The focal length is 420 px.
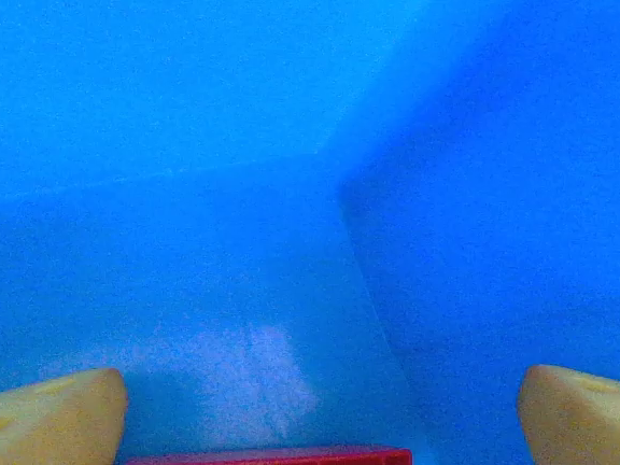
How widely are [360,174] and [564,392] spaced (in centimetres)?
8.7

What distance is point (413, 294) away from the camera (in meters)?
0.13

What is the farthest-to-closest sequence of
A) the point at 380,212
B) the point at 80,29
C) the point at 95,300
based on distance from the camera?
1. the point at 380,212
2. the point at 95,300
3. the point at 80,29

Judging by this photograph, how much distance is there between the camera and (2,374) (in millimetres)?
105

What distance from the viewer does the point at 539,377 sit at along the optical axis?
3.55 inches

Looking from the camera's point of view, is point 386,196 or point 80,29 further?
point 386,196

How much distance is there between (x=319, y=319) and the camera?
0.14 meters

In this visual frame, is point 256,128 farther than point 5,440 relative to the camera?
Yes

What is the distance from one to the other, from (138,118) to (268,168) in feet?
0.16

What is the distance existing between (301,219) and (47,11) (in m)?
0.09

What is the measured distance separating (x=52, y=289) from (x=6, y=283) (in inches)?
0.42

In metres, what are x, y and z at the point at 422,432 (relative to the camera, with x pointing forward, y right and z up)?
(0.069, 0.019, -0.033)

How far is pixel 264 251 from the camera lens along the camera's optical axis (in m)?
0.14

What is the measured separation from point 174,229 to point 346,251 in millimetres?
57

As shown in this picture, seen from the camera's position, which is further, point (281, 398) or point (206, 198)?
point (206, 198)

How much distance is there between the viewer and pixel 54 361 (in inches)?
4.31

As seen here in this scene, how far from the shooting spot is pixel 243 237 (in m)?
0.14

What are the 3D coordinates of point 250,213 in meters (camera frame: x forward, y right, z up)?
(0.142, -0.020, 0.006)

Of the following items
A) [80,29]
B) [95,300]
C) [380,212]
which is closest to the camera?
[80,29]

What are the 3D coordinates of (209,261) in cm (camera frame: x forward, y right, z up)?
(13.1, -3.1, -0.9)

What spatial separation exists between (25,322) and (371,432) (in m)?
0.09

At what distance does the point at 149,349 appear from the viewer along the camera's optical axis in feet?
0.39

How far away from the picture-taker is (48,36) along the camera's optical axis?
0.09 metres
